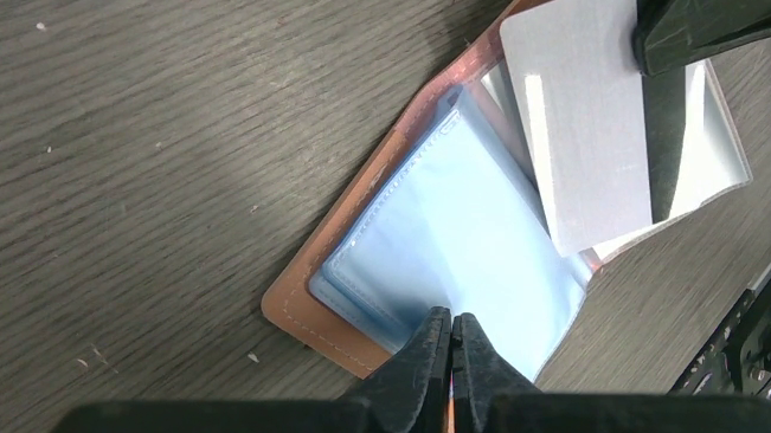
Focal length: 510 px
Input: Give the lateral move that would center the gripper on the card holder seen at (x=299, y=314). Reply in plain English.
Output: Approximately 37 millimetres to the left.
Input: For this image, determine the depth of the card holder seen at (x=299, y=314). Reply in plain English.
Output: Depth: 127 millimetres.
